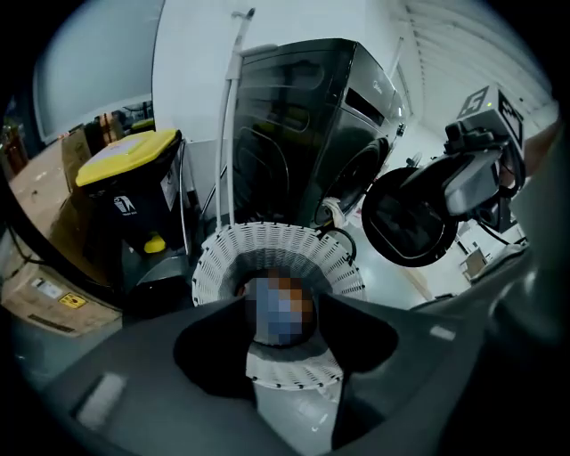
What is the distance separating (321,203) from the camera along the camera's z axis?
42.3 centimetres

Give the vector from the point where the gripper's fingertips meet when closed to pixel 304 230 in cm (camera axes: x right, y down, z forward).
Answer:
(4.6, -5.2, 29.2)

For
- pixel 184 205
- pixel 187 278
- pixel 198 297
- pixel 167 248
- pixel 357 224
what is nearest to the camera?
pixel 198 297

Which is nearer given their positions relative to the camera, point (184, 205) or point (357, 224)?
point (184, 205)

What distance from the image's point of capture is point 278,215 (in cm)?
47.9

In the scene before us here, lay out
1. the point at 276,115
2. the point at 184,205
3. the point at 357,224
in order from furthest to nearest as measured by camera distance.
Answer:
1. the point at 357,224
2. the point at 184,205
3. the point at 276,115

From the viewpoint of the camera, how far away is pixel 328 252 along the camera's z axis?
41.2cm

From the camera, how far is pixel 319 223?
0.58 m

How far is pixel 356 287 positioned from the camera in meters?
0.32

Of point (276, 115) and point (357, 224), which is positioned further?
point (357, 224)

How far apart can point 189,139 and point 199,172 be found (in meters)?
0.19

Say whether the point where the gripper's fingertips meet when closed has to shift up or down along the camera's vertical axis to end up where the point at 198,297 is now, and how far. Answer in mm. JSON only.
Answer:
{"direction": "down", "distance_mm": 76}

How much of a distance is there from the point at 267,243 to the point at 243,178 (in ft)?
1.11

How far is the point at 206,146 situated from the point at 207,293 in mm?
621

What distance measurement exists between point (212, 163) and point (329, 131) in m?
0.60

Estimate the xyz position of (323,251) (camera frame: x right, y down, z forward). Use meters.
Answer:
(0.121, 0.070, 0.422)

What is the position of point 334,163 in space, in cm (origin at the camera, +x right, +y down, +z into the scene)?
(11.6, -16.0, 29.5)

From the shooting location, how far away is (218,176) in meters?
0.43

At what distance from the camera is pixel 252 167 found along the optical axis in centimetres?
48.1

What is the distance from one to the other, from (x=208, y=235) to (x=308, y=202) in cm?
58.9

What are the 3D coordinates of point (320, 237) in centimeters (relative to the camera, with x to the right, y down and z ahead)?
(10.3, 2.3, 40.2)

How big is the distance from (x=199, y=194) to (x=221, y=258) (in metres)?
0.54

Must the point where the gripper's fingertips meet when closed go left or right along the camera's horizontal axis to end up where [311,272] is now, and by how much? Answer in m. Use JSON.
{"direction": "right", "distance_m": 0.090}

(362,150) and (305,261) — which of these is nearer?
(362,150)

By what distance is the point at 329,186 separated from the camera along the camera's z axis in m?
0.37

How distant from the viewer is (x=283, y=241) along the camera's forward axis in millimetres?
449

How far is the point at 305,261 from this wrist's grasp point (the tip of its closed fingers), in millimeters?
401
